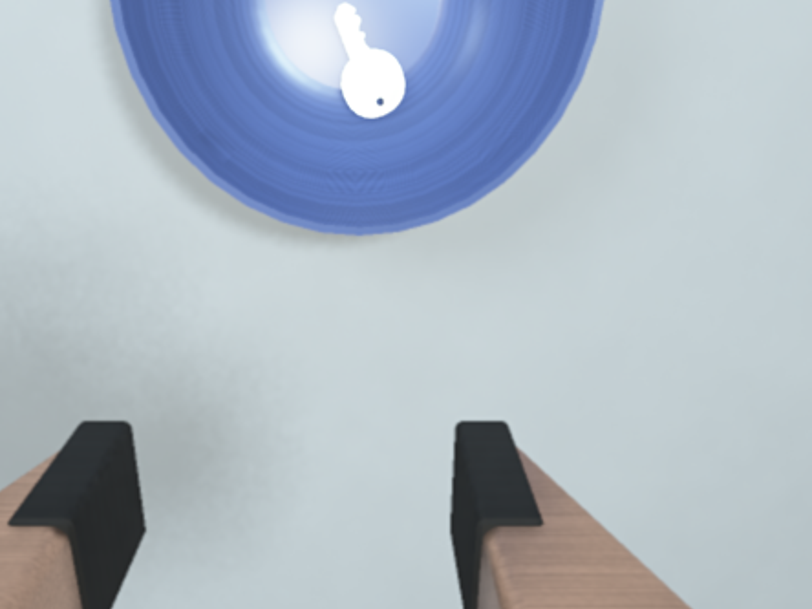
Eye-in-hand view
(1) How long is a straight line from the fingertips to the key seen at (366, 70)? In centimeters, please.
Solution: 23.5 centimeters
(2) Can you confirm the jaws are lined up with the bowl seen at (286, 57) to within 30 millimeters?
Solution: No
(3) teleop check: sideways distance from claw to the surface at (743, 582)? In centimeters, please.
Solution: 21.2 centimeters to the right
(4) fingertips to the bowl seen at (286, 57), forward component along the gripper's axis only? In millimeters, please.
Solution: 233 millimeters
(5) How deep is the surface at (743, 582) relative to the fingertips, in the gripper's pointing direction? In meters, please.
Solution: 0.248 meters
